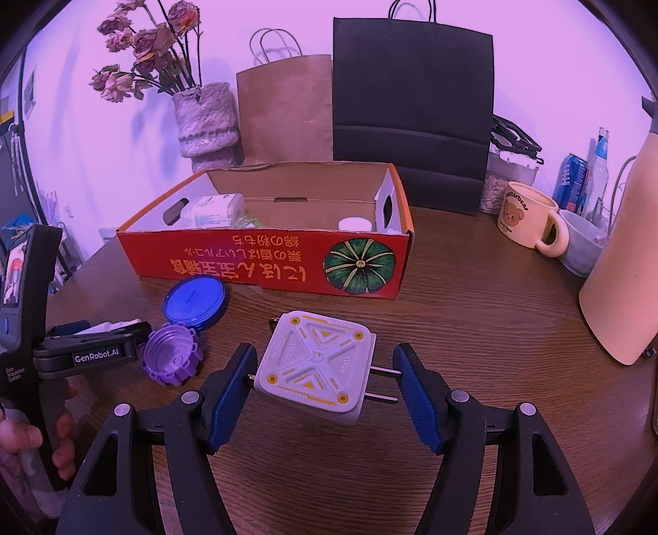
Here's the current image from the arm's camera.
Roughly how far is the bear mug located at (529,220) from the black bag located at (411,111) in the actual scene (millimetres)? I get 237mm.
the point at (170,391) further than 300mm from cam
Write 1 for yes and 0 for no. 0
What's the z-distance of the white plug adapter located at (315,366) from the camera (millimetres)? It's 92mm away.
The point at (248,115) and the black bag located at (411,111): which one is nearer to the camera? The black bag located at (411,111) is nearer.
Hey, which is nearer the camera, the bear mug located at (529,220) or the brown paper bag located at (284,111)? The bear mug is closer to the camera.
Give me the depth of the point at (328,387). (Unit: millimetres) Roughly 87mm from the viewpoint.
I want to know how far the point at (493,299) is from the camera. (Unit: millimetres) Around 219mm.
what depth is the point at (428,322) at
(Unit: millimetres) Roughly 203mm from the viewpoint.
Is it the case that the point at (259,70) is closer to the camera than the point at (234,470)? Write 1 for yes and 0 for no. 0
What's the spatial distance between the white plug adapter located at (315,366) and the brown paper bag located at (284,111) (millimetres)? Close to 449mm.
